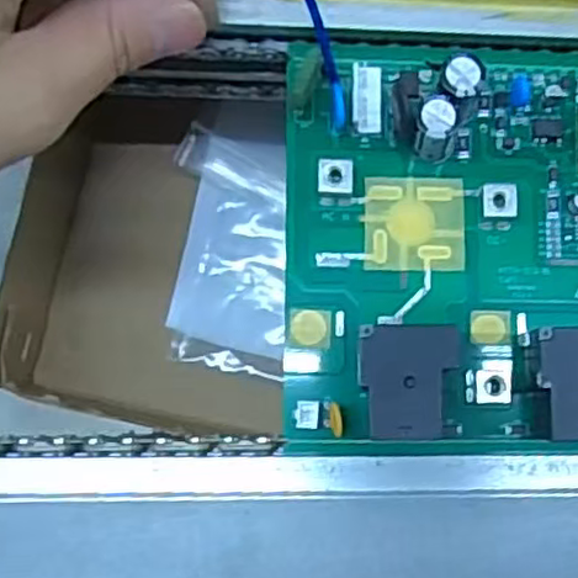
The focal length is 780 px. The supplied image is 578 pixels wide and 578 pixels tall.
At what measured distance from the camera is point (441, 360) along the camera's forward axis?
8.11 inches

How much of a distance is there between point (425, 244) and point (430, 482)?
7.0 centimetres

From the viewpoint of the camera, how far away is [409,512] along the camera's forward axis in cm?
20.9

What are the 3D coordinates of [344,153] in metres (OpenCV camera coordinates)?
(0.018, -0.040, 0.236)

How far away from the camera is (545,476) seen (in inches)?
8.28

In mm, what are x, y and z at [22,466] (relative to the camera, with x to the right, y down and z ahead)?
(-74, 51, 233)

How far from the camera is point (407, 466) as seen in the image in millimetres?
217

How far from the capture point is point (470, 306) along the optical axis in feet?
0.74

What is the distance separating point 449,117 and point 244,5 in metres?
0.07

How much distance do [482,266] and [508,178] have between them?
0.093 feet

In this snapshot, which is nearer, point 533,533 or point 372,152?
point 533,533

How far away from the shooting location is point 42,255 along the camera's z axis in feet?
1.08

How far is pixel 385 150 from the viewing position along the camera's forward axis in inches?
9.28

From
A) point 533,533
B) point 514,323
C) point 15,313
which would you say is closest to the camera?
point 533,533

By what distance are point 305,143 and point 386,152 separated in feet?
0.08

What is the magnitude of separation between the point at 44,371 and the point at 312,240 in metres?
0.15

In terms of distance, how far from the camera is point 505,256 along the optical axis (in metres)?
0.23

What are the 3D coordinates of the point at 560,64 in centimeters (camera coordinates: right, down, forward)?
(8.4, -6.9, 23.6)

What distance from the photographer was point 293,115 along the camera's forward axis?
238mm

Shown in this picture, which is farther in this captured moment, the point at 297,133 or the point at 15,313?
the point at 15,313

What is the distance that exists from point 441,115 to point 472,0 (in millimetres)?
42

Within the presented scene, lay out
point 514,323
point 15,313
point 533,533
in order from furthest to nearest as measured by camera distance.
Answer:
1. point 15,313
2. point 514,323
3. point 533,533

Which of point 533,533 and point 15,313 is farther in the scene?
point 15,313
